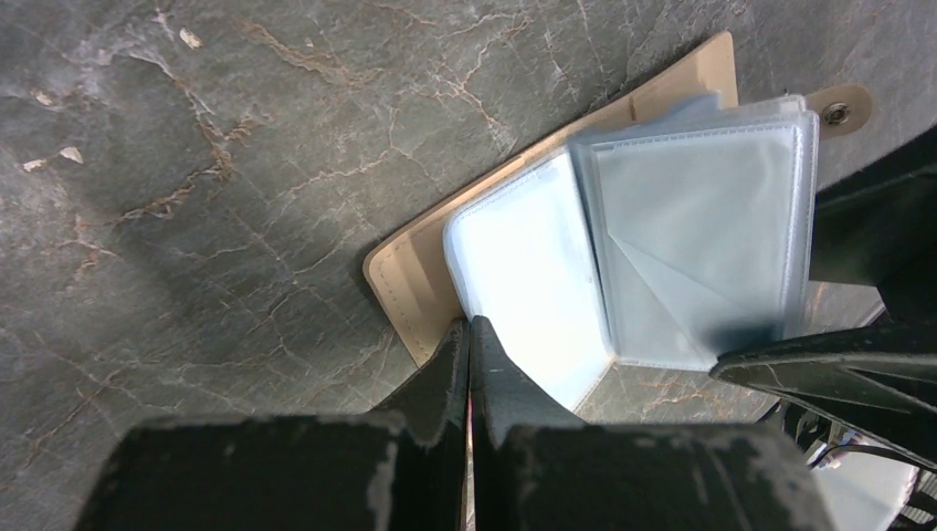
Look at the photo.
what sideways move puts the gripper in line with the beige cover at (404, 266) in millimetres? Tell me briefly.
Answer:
18mm to the left.
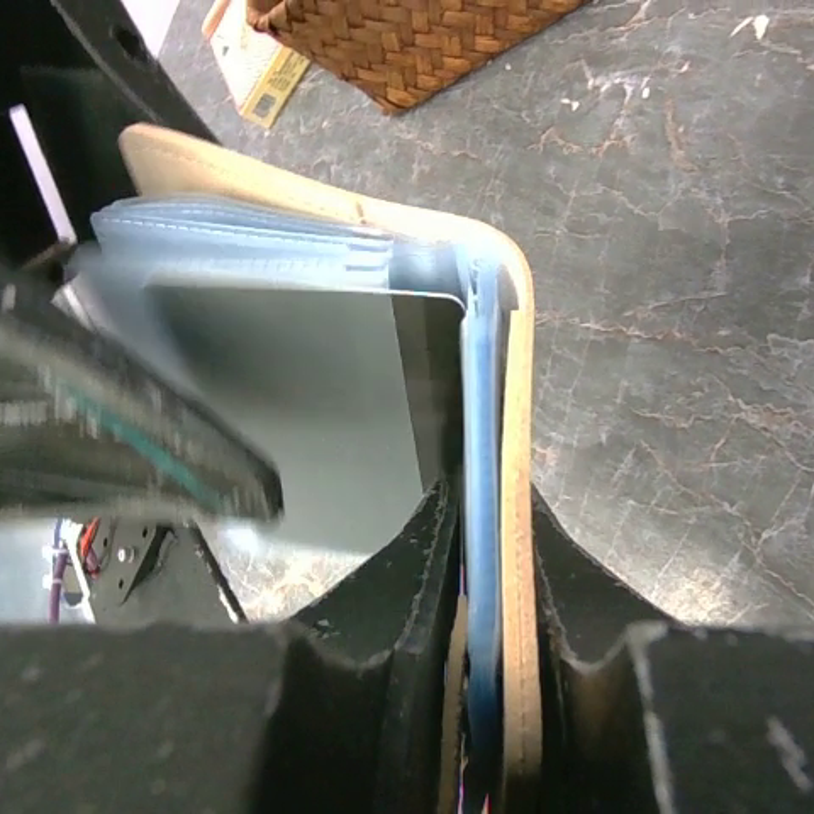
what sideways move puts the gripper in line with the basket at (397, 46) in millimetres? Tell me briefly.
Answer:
38mm to the left.
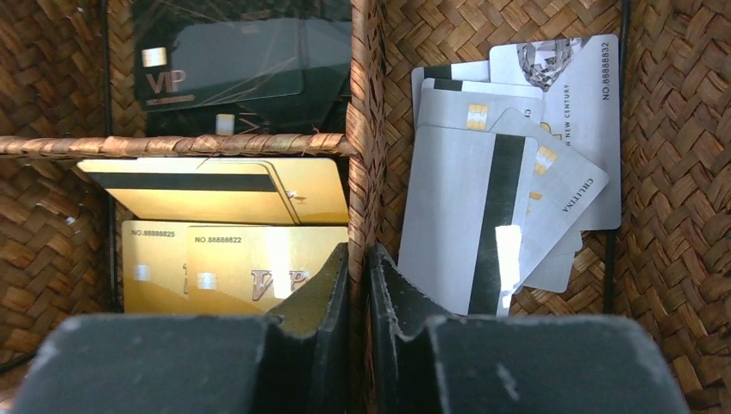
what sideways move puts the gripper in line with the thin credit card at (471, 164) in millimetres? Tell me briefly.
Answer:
53mm to the right.
